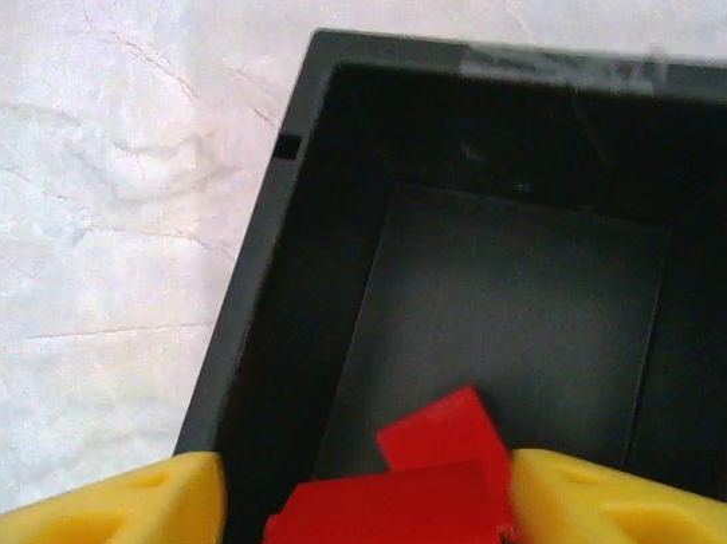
What is the distance between point (71,537) and point (81,223), measured point to point?
[1] 0.210 metres [2] 0.114 metres
1
In this picture, how far from the camera is point (81,223)?
[1] 0.132 metres [2] 0.248 metres
2
Give the depth of point (445,196) relative to the camera.
[1] 0.130 metres [2] 0.085 metres [3] 0.199 metres
3
camera to point (644,145) distance pls
[1] 0.215 metres [2] 0.132 metres [3] 0.082 metres
2
Checking: how far is point (633,31) from my camera right now?
[1] 0.200 metres [2] 0.093 metres [3] 0.918 metres [4] 0.428 metres
1
